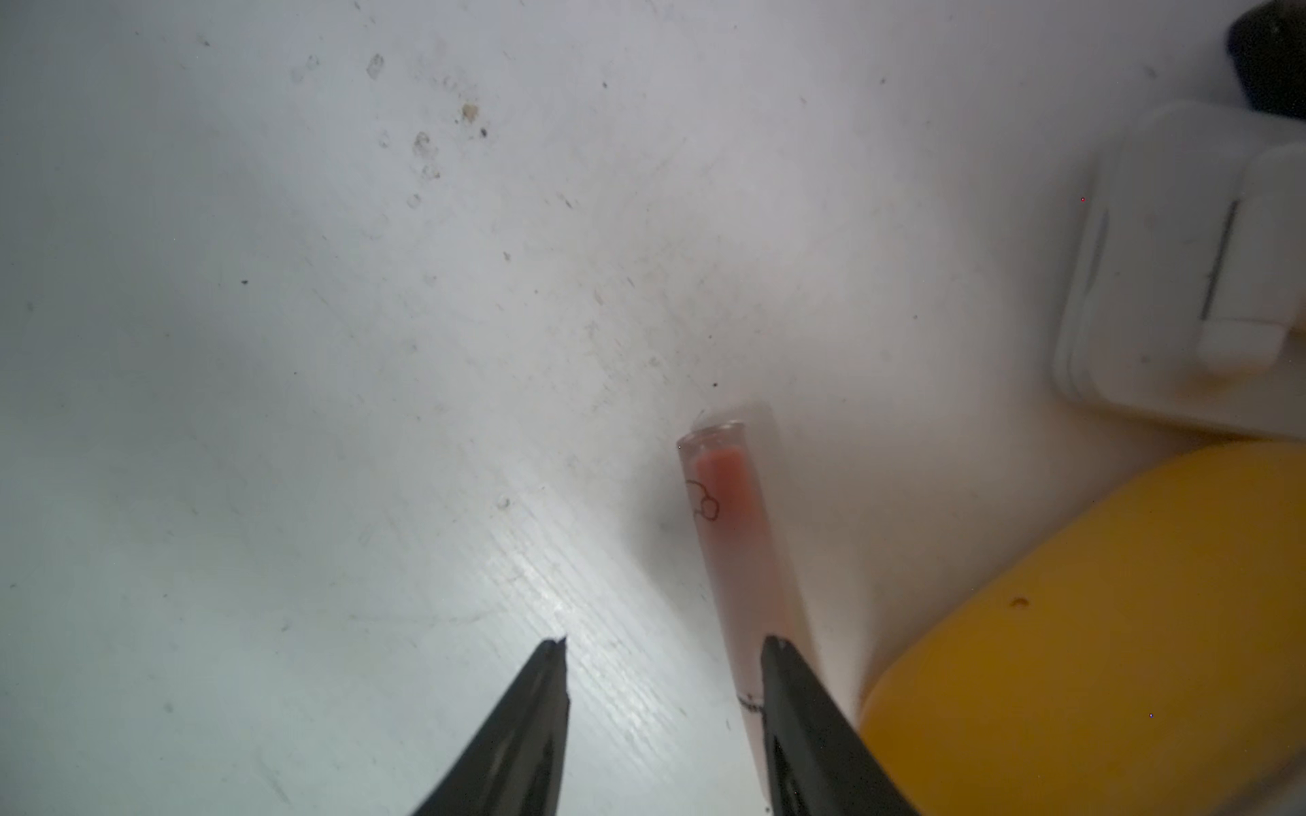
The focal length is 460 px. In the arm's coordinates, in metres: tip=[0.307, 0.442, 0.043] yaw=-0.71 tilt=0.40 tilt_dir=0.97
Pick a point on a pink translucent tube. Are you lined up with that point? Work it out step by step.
Pink translucent tube: pixel (732, 519)
Going straight down, the gripper lands at: (664, 592)
Error right in the picture ≈ 0.017 m
Error up in the picture ≈ 0.021 m
Picture right, in the arm's axes = (cos(yaw), sin(yaw)) = (cos(-0.71), sin(-0.71)) = (0.758, -0.652)
Picture up, in the arm's axes = (-sin(yaw), cos(yaw)) = (0.652, 0.758)
Move = error right × picture right + error up × picture up = 0.017 × (0.758, -0.652) + 0.021 × (0.652, 0.758) = (0.027, 0.005) m
New position = tip + move = (0.307, 0.442) + (0.027, 0.005) = (0.334, 0.447) m
Length of the move = √(0.027² + 0.005²) = 0.027 m
Lined up (within 0.02 m)? 0.027 ≥ 0.02, so no
